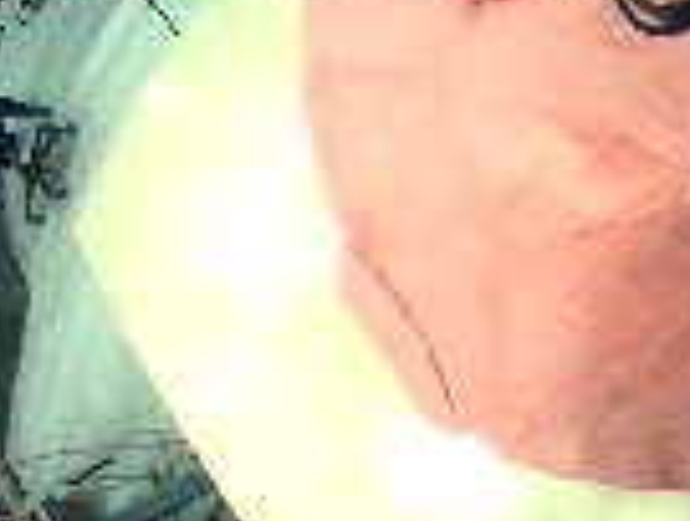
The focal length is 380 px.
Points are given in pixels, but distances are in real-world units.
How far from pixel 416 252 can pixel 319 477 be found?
0.230 metres

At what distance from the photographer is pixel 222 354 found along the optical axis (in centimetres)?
40.0

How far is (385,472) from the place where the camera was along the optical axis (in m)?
0.300

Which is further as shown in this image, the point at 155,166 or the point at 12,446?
the point at 12,446

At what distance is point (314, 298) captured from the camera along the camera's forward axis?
35.5 centimetres

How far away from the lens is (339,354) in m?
0.336

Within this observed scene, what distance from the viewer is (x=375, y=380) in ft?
1.044

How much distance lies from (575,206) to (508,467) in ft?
0.648

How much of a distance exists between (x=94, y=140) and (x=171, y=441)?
163.2cm

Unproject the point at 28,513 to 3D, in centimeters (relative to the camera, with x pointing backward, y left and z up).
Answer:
(-64.9, 85.0, -55.8)

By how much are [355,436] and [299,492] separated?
0.097 metres

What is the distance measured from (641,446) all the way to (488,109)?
253mm

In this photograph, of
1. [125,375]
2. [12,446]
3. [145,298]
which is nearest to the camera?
[145,298]

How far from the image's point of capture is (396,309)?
29.5 cm

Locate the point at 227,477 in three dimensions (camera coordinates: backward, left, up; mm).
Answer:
(-382, 141, -244)

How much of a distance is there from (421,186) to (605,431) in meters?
0.213

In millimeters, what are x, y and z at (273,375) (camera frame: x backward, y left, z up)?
(-367, 72, -110)

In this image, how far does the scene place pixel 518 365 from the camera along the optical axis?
0.247 meters

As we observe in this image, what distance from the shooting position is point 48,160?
2.198 metres

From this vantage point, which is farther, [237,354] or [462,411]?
[237,354]

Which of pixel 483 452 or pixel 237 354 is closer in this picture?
pixel 483 452

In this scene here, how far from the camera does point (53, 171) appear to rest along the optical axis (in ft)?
6.946

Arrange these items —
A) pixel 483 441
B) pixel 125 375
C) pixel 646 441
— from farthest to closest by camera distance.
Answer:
pixel 125 375 > pixel 483 441 > pixel 646 441
